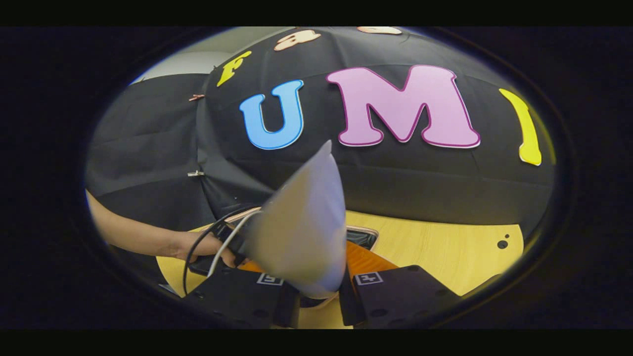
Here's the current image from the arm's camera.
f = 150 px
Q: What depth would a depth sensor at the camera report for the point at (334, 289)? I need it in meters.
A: 0.070 meters.
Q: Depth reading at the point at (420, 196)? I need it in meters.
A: 0.343 meters.
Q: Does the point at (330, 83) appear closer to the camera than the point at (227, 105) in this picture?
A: Yes.
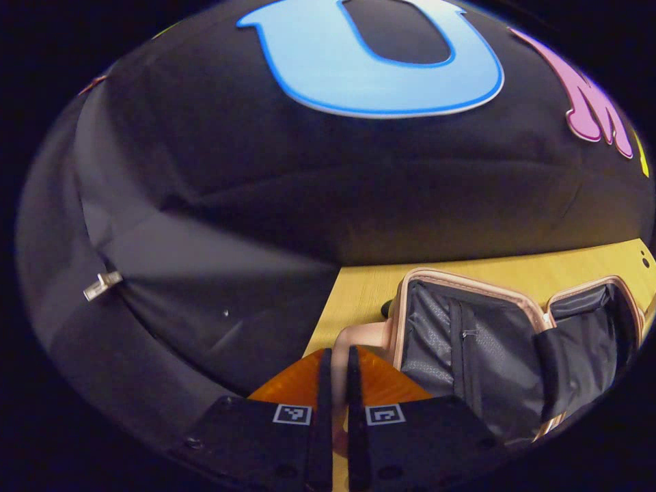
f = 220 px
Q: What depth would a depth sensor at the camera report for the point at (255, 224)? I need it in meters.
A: 0.407 meters.
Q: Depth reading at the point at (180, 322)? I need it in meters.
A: 0.391 meters.
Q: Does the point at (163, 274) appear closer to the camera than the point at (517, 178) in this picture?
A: No.
